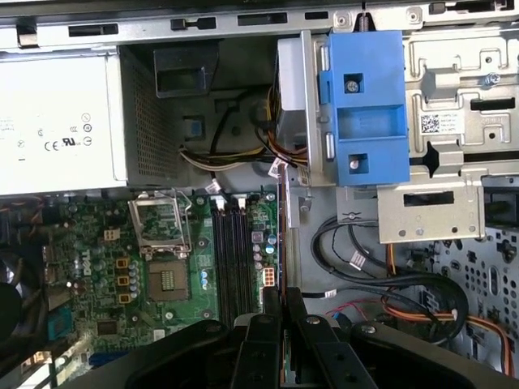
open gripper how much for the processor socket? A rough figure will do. ~4 cm
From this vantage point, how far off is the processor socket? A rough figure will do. ~33 cm
